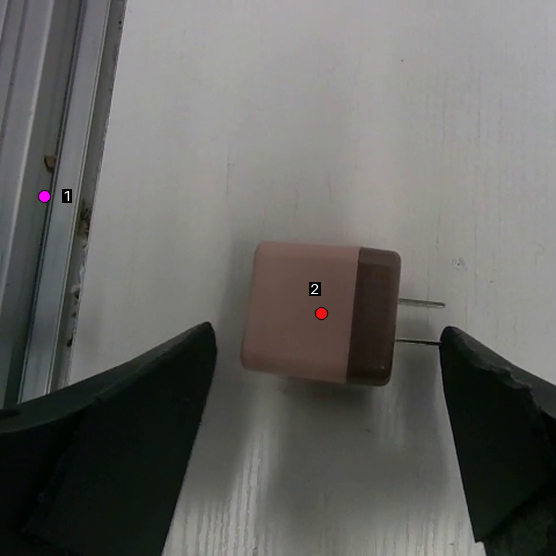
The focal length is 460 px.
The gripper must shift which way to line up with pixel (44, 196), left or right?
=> Left
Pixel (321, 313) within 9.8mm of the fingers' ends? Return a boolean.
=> False
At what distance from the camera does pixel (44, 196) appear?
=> 172mm
